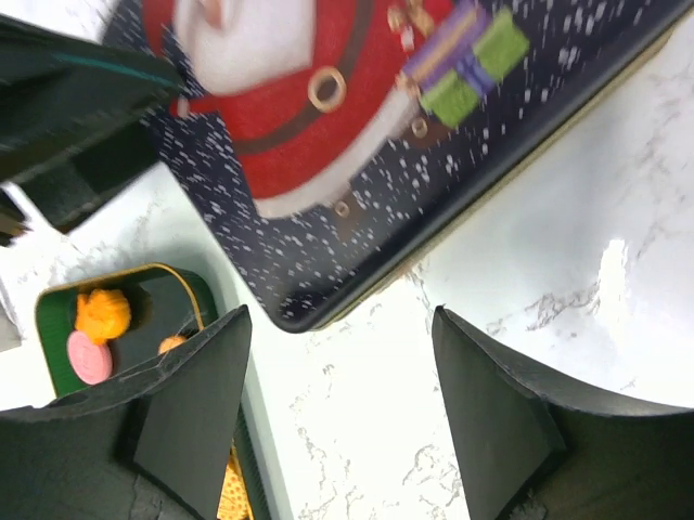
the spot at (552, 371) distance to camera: 3.5 inches
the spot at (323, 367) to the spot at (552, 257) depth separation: 2.5 inches
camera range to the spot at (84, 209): 7.9 inches
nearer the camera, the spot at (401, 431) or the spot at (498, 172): the spot at (498, 172)
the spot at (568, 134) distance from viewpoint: 6.6 inches
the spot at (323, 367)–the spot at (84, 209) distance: 5.8 inches
